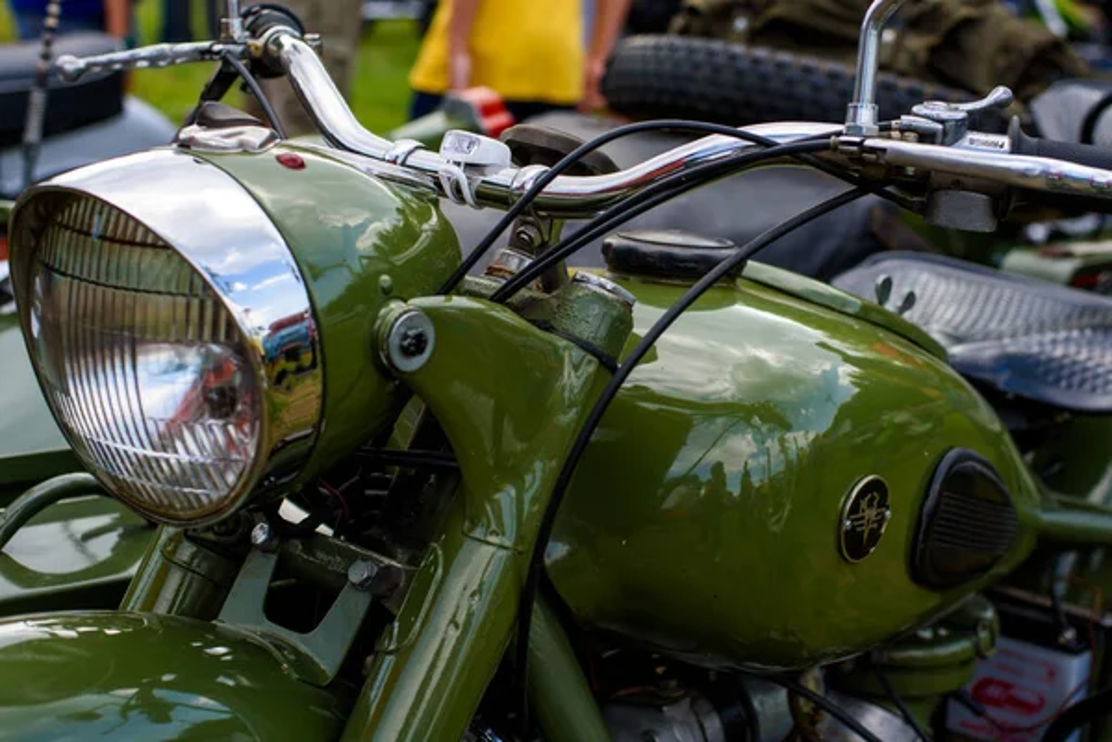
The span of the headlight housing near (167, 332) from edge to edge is 0.5 ft.
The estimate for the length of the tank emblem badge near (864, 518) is 0.2 ft.
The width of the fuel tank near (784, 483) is 1.0 ft.
